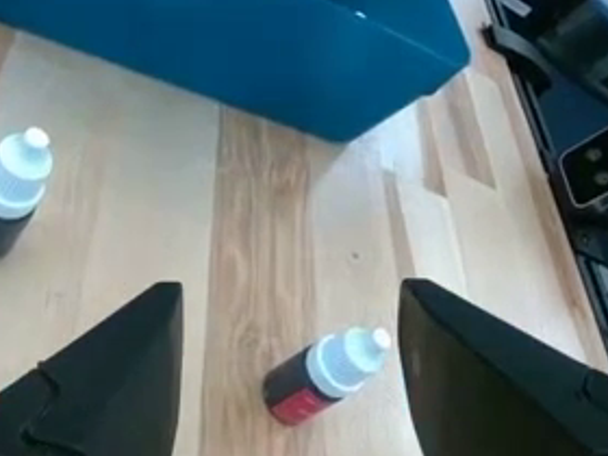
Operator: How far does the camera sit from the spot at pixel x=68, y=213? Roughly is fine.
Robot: Roughly 22 cm
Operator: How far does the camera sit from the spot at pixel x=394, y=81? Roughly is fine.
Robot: Roughly 30 cm
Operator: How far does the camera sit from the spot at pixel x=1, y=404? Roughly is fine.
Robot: Roughly 7 cm
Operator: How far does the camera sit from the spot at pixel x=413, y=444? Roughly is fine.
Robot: Roughly 27 cm
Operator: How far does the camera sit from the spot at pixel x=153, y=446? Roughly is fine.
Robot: Roughly 8 cm
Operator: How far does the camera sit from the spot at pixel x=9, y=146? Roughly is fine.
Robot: Roughly 17 cm
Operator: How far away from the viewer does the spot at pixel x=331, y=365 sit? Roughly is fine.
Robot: Roughly 21 cm
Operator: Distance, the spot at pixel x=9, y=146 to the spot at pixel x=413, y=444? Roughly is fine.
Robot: Roughly 18 cm
